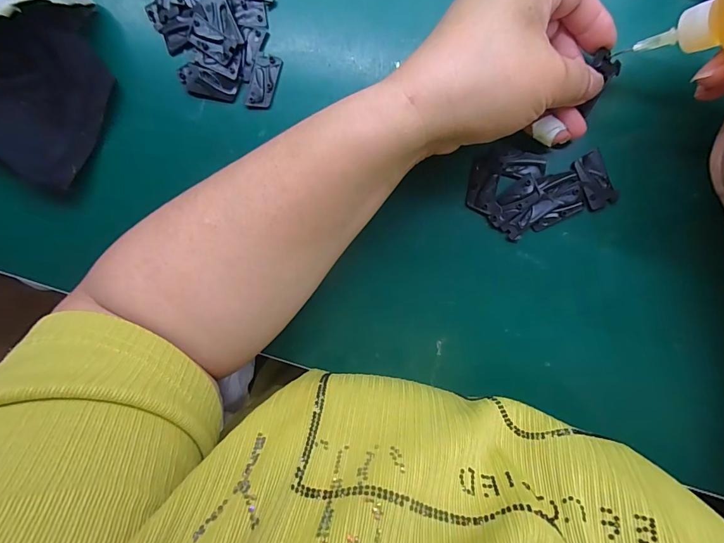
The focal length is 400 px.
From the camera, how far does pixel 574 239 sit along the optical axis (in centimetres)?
25.1

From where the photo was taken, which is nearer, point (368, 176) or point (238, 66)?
point (368, 176)

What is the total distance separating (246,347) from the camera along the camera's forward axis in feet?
0.77

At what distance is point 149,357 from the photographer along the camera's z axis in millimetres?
189

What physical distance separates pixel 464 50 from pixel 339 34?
0.11m

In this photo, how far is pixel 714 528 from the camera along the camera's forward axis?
0.610 ft

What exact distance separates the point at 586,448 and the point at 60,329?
0.26 metres

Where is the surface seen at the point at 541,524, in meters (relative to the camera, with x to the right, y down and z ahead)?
(0.069, 0.096, 0.155)

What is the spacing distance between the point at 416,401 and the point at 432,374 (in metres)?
0.07

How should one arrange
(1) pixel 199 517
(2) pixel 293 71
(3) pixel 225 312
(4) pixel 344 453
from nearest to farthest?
(1) pixel 199 517 → (4) pixel 344 453 → (3) pixel 225 312 → (2) pixel 293 71

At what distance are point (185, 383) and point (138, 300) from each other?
48mm

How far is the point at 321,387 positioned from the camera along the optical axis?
202 millimetres

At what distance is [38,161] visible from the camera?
0.850ft

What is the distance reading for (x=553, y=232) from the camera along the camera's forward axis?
251 mm

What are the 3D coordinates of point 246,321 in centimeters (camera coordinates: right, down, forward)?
(-6.2, 2.7, 21.6)

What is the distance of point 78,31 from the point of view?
25.8 cm

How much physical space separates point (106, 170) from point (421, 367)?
0.26 meters

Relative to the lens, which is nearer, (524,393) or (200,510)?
(200,510)

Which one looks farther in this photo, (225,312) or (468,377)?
(468,377)

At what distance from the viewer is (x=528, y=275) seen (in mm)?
258

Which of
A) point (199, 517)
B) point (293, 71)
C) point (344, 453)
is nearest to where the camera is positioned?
point (199, 517)

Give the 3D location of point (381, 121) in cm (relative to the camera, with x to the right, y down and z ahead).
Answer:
(0.9, -6.8, 18.0)

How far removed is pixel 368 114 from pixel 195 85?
14.7 cm
